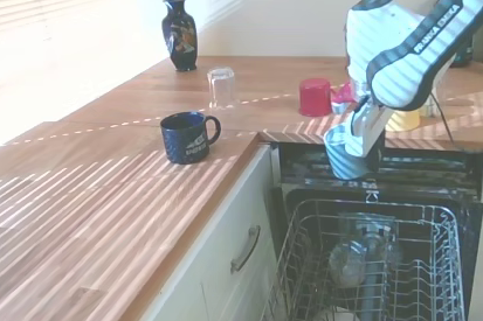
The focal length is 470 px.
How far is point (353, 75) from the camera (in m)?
0.808
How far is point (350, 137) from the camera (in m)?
0.810
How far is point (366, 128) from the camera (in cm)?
80.5
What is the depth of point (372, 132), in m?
0.834
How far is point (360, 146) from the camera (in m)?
0.808
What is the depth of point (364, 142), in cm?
80.9
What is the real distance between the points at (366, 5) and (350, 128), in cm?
20.6
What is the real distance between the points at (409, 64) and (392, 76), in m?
0.030
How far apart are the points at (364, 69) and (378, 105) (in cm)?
8.4
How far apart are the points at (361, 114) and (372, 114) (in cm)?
2.3
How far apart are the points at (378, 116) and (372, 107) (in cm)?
4.0
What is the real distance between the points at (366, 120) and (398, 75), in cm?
16.1
